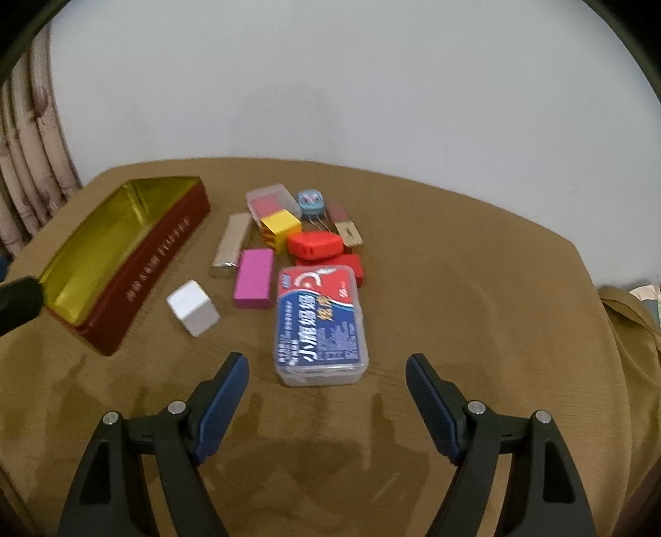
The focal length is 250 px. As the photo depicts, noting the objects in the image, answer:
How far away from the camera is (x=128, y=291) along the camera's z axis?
198 millimetres

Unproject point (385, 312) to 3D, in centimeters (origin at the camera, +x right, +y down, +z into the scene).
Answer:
(5.2, 2.9, 23.1)

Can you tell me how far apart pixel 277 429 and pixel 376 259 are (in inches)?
7.70

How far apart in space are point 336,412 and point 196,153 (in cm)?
57.1

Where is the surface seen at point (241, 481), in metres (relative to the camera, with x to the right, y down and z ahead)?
(-0.061, 0.140, 0.132)

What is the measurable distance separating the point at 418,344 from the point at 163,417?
0.651 feet

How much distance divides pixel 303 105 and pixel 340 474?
49.0cm

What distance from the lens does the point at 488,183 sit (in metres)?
0.37

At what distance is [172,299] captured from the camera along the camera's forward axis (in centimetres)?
19.1

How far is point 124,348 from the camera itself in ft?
0.62

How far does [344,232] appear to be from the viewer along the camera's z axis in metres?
0.27

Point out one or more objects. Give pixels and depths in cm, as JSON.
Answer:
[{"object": "blue-labelled plastic box", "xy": [320, 326], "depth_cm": 18.1}]

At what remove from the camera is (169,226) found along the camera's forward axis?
247 millimetres

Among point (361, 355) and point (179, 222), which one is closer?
point (361, 355)

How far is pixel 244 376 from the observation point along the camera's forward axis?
10.2 cm

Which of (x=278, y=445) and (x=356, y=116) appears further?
(x=356, y=116)

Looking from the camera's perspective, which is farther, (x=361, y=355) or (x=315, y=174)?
(x=315, y=174)

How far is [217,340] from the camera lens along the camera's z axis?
0.675 feet
